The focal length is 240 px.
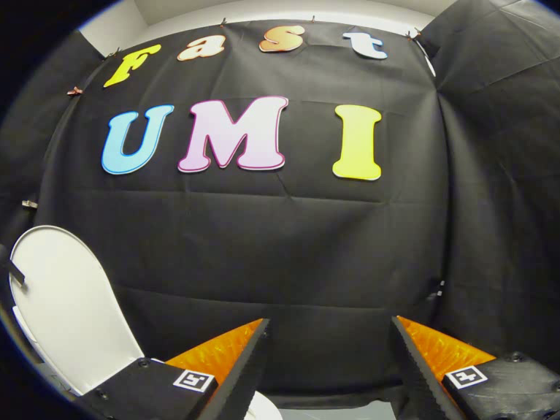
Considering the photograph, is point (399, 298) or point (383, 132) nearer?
point (399, 298)

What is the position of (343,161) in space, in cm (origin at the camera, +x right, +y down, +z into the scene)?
(19.1, -17.4, 71.2)

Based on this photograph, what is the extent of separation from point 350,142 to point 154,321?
0.97 meters

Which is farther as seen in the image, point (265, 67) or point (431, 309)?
point (265, 67)

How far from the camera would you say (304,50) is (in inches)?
31.76

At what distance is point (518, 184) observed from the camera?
16.63 inches

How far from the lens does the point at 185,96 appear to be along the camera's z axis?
808mm

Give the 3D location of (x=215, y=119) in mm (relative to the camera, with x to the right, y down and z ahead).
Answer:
(-239, -360, 768)

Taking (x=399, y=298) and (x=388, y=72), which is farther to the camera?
(x=388, y=72)

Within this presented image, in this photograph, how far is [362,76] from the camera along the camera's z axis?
764 millimetres

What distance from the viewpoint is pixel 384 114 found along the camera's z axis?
2.400 feet

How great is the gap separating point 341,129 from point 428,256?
0.56 m

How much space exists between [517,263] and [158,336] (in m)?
1.22

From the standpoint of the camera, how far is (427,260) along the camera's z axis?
648 mm

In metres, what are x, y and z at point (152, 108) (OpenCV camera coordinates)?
(-0.560, -0.485, 0.816)

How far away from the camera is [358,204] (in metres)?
0.69

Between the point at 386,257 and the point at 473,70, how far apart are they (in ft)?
2.79

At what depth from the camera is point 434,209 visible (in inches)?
26.33

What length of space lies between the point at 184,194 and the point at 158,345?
641 mm

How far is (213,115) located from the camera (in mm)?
772

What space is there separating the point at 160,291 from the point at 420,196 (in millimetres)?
945
